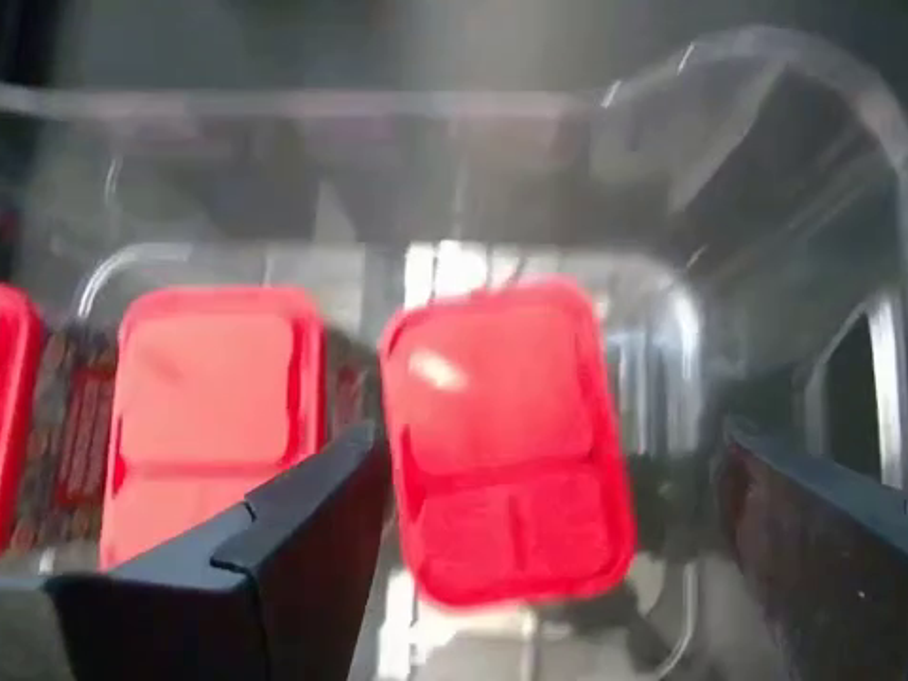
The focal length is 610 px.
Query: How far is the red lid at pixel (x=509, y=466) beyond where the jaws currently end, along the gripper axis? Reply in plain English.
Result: Projected onto the approach axis, the distance from the fingertips to the red lid at pixel (x=509, y=466) comes to 0.6 inches.
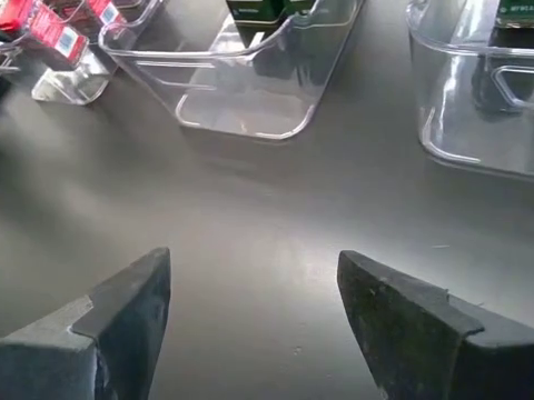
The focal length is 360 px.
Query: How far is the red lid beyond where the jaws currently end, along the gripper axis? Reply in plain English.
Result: Projected onto the approach axis, the distance from the fingertips to the red lid comes to 13.5 inches.
